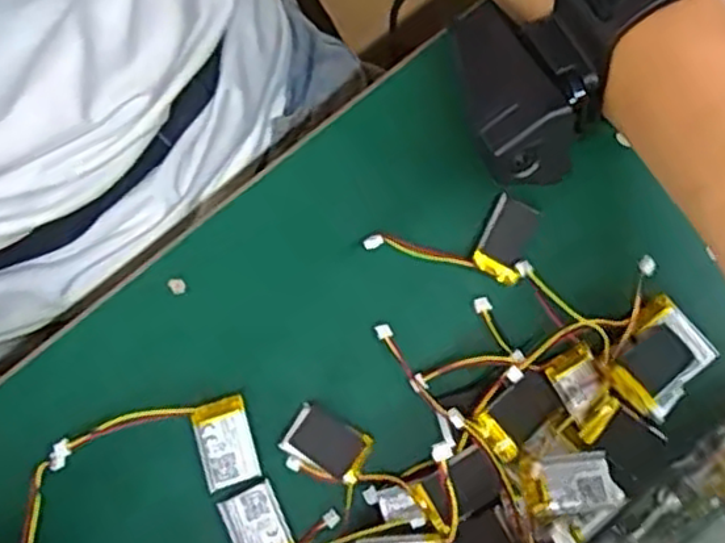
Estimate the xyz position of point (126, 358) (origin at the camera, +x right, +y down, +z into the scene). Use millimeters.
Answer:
(-91, 33, 335)

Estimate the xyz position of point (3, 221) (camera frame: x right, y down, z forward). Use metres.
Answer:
(-0.164, -0.024, 0.396)

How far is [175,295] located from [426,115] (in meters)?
0.13

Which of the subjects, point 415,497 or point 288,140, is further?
point 288,140

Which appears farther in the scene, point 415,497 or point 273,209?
point 273,209

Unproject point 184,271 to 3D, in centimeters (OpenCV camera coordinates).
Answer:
(-7.2, -0.1, 34.6)

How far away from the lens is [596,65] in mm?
269

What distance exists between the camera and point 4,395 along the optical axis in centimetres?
33.7

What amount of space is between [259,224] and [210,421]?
0.08 m

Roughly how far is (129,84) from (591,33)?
22.0cm

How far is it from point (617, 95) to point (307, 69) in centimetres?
27.6

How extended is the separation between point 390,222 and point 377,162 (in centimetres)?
2.7

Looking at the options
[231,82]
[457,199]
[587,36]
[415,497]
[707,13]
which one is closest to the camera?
[707,13]

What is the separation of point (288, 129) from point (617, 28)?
26.3 centimetres

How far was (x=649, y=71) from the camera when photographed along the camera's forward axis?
0.24 m

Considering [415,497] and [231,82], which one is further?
[231,82]

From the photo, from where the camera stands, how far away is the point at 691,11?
0.24 m

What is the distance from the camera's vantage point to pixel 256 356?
1.098 ft

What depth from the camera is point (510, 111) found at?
0.892 feet

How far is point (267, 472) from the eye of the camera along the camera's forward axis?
32.1cm

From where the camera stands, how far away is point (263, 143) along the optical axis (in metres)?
0.48

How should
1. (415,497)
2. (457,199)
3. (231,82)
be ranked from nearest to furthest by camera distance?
(415,497), (457,199), (231,82)

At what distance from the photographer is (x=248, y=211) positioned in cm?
34.9
